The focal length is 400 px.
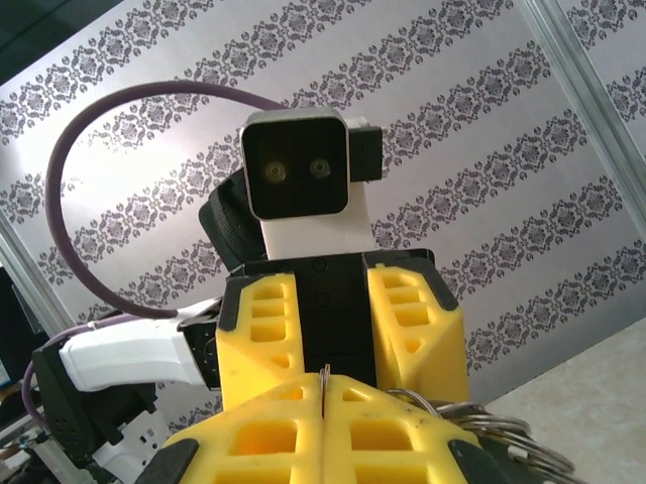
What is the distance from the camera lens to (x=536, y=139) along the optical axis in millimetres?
698

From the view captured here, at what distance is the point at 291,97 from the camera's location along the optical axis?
0.70 meters

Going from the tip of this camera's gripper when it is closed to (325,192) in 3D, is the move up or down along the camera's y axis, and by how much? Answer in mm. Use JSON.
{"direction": "up", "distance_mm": 59}

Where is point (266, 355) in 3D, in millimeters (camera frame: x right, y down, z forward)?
(-16, 30, 111)

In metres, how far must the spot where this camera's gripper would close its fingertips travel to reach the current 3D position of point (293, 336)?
0.03

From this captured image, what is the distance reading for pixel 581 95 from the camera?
671 millimetres

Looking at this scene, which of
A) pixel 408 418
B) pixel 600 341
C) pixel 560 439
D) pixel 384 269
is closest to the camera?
pixel 408 418

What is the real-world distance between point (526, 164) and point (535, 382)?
0.38 meters

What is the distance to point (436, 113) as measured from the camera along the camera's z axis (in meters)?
0.70

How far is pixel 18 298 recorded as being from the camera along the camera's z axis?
78.4cm

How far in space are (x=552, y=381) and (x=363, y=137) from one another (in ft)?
2.17

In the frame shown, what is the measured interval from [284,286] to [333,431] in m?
0.08

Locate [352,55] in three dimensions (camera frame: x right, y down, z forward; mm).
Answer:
(52, -333, 691)

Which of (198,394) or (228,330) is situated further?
(198,394)

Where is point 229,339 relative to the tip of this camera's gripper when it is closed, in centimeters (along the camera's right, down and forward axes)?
(-2.8, -0.8, 2.5)

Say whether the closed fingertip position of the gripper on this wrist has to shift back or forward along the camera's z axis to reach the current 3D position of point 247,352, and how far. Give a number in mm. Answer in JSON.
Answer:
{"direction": "forward", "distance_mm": 18}

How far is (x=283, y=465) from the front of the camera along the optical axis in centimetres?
5.8

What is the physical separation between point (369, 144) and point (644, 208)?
75.1cm

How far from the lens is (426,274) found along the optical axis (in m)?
0.15

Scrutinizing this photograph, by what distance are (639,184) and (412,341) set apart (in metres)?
0.78

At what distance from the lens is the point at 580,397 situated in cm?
58.3

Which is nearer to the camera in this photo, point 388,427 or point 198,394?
point 388,427

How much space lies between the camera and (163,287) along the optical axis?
73.7 cm

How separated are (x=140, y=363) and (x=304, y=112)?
0.903 ft

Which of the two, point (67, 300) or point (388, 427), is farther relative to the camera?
point (67, 300)

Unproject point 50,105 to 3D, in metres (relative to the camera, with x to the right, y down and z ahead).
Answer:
(-0.490, -0.254, 0.706)

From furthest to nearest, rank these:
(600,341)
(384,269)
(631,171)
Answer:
1. (600,341)
2. (631,171)
3. (384,269)
